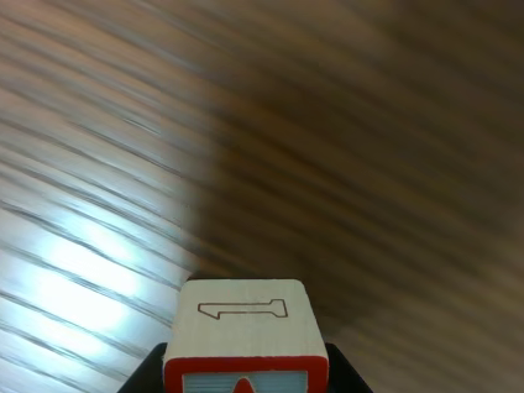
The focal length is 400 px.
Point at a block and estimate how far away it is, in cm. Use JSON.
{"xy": [246, 354], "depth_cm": 7.5}
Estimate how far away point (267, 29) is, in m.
0.084
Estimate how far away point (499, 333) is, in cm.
10.7
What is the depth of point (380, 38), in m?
0.084
